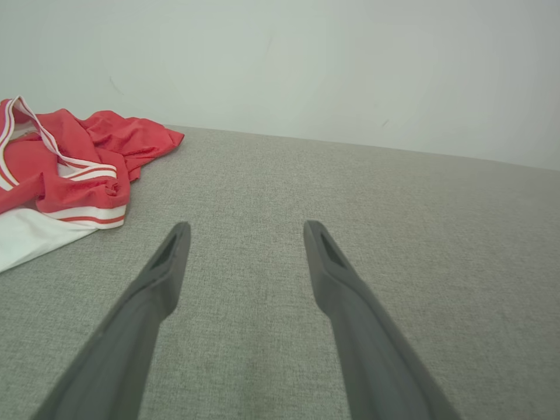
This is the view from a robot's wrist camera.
<question>What's the camera depth reading for the spot at (337, 153)? Give it in cm. Number only.</question>
<answer>42.2</answer>
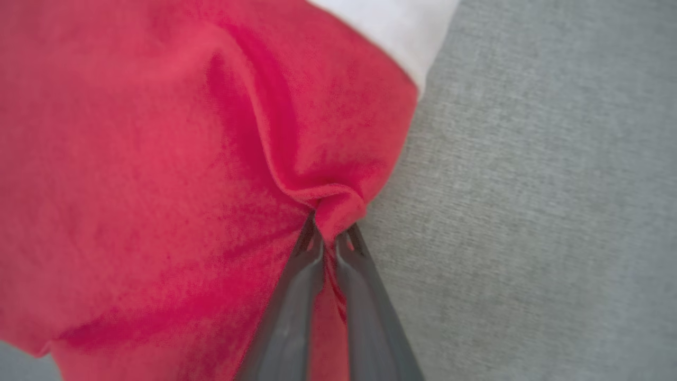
<question>What's the camera depth reading for the spot at (484, 29)? Give it in cm. Number only.</question>
<answer>9.3</answer>
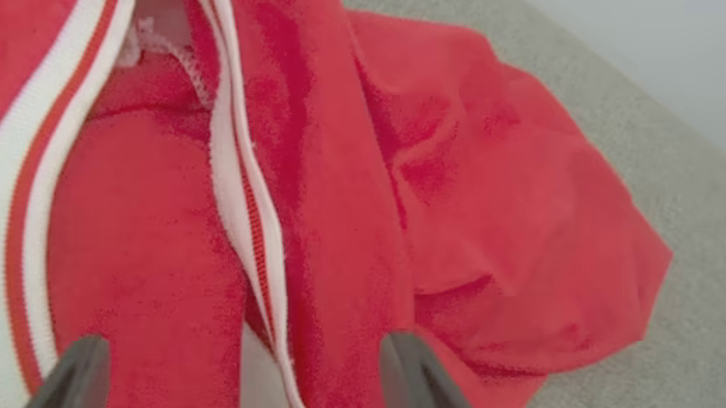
<question>What's the camera depth reading for the spot at (702, 242)? Give it in cm. Number only.</question>
<answer>29.9</answer>
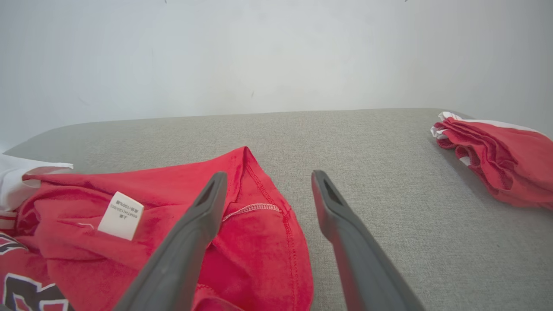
<question>What's the camera depth reading for the spot at (300, 89)? Give it in cm. Number only.</question>
<answer>59.2</answer>
